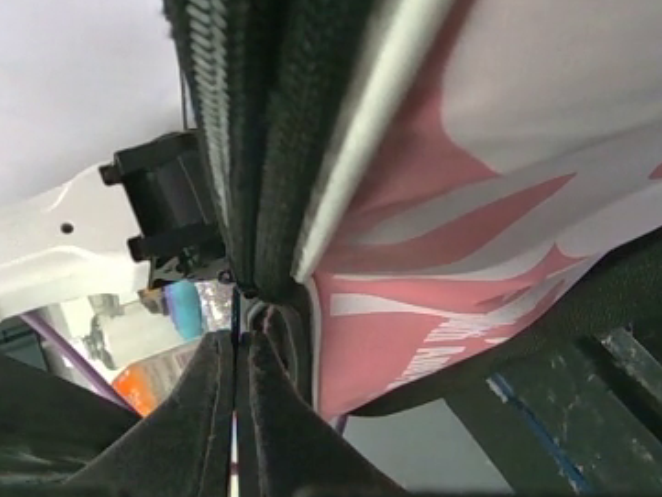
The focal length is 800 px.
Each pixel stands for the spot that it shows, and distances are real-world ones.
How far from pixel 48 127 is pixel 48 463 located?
27.61 inches

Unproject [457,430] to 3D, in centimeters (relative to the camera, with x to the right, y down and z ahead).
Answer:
(7.4, 10.9, 48.6)

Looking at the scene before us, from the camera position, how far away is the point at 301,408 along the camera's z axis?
10.2 centimetres

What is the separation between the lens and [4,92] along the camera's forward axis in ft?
2.27

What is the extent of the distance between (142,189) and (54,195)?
0.05m

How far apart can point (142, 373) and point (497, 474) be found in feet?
1.56

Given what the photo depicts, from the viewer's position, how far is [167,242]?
0.43 metres

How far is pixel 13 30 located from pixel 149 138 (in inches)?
7.55

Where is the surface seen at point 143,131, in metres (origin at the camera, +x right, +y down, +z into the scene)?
(-0.195, -0.121, 0.805)

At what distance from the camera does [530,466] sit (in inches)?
16.72

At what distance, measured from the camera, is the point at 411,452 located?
562 mm

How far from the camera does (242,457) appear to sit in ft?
0.28

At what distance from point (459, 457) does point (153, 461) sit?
1.443 feet

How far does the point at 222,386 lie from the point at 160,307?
76.8 centimetres

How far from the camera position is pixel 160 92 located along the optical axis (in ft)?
2.57

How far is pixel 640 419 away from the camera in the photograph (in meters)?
0.34

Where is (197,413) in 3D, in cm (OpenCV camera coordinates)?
(-1.7, 2.1, 9.8)

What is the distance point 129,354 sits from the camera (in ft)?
2.79
